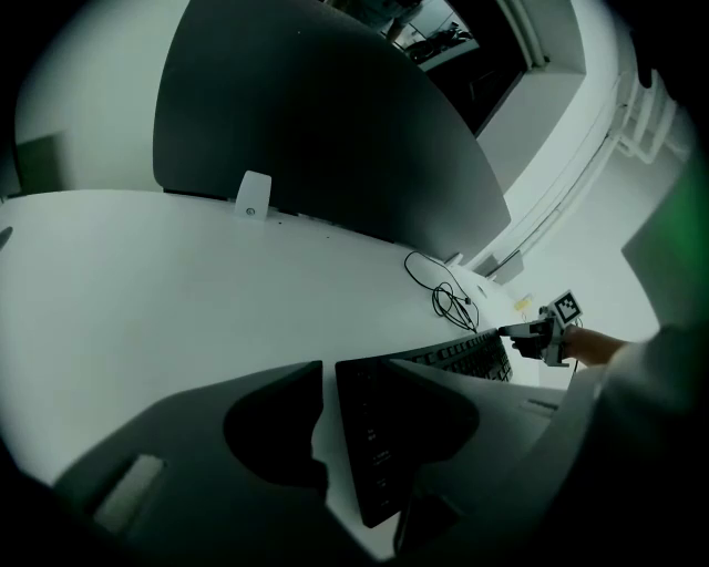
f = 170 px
> What is the distance between the camera and the spot at pixel 468,253? In cm, please. Just the number.
49.3
> What's the spatial distance between the spot at pixel 468,253 and the spot at pixel 279,289? In cm, please. Just the number.
57.8
> Pick the farther one: the spot at pixel 431,161 or the spot at pixel 326,380.
spot at pixel 431,161
> What is the depth value of the spot at pixel 279,289? In cm, please. Just the number.
15.5
